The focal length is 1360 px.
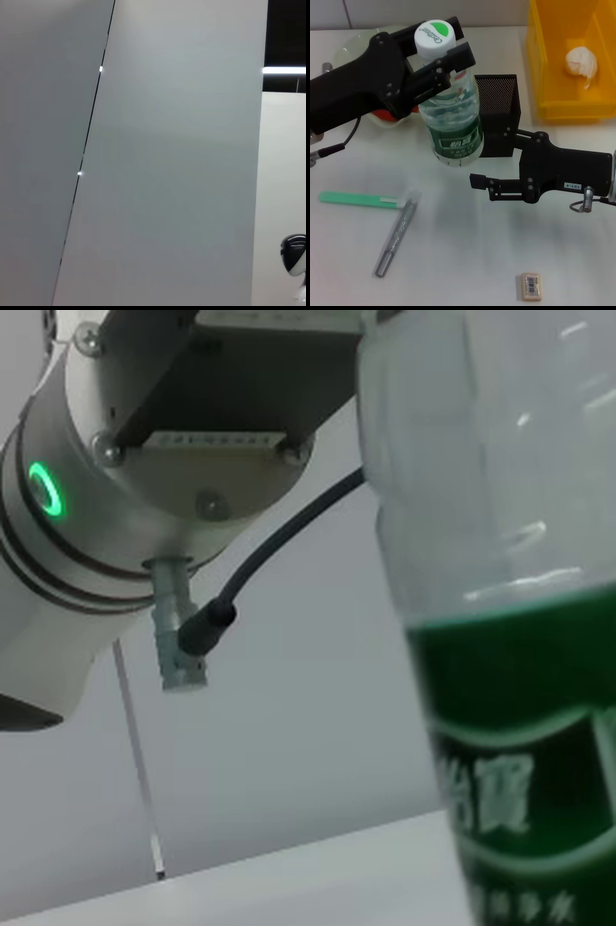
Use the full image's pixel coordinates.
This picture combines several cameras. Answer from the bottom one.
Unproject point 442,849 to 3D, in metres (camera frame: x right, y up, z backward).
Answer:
(0.075, -0.129, -0.755)

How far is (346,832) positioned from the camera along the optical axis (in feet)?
2.782

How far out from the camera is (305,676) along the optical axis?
2.733 feet

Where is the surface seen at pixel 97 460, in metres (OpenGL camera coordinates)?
(-0.050, 0.038, -0.334)

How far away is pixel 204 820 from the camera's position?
0.833 metres

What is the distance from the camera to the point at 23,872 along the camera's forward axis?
0.815 metres

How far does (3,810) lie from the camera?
81.0 centimetres

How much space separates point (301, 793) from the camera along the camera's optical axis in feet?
2.759

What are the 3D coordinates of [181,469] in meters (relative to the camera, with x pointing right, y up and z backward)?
(-0.031, 0.036, -0.339)

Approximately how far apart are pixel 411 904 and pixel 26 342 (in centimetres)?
37.7

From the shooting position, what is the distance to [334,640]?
32.79 inches

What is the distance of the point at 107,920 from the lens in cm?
74.3

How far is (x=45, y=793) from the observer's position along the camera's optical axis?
0.814 meters

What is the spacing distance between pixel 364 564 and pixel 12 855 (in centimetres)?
26.6

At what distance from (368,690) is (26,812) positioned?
21.2 centimetres
